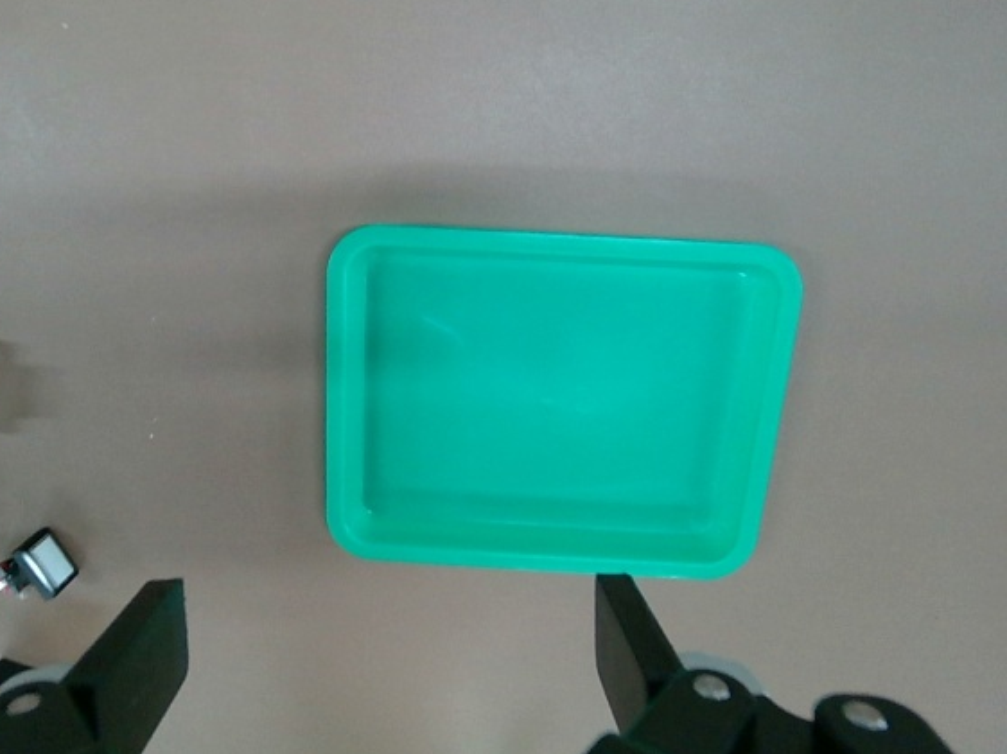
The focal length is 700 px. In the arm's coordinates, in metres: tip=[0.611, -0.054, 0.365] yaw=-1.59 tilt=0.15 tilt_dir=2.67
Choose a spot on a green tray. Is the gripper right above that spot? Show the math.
Green tray: pixel (553, 403)
Going straight down, the gripper lands at: (448, 293)
Error right in the image ≈ 0.080 m
Error up in the image ≈ -0.086 m
Image right, in the arm's axes = (cos(yaw), sin(yaw)) = (cos(-1.59), sin(-1.59)) = (-0.019, -1.000)
Image up, in the arm's axes = (-sin(yaw), cos(yaw)) = (1.000, -0.019)
Move = error right × image right + error up × image up = 0.080 × (-0.019, -1.000) + (-0.086) × (1.000, -0.019) = (-0.088, -0.078) m
Target = tip + move = (0.611, -0.054) + (-0.088, -0.078) = (0.523, -0.132) m
Length of the move = √((-0.088)² + (-0.078)²) = 0.118 m
Lined up (within 0.02 m)? 0.118 ≥ 0.02, so no
